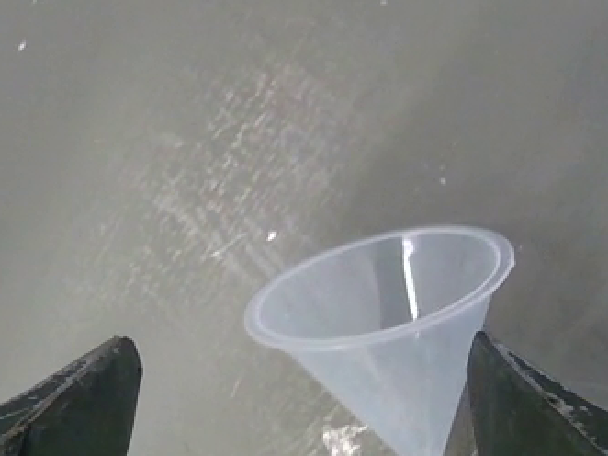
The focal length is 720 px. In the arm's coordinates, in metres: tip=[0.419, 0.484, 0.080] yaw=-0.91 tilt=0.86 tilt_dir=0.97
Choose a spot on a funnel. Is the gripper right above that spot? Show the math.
Funnel: pixel (401, 374)
Spot straight below the gripper: (332, 338)
Gap right in the image: about 0.016 m
Gap up in the image: about -0.007 m
Image right, in the arm's axes = (cos(yaw), sin(yaw)) = (cos(-0.91), sin(-0.91)) = (0.614, -0.790)
Image up, in the arm's axes = (-sin(yaw), cos(yaw)) = (0.790, 0.614)
Move = gap right * image right + gap up * image up = 0.016 * (0.614, -0.790) + (-0.007) * (0.790, 0.614) = (0.004, -0.017) m
Target = tip + move = (0.419, 0.484) + (0.004, -0.017) = (0.423, 0.467) m
Distance to move = sqrt(0.004^2 + (-0.017)^2) = 0.017 m
Lined up (within 0.02 m)? 0.017 < 0.02, so yes
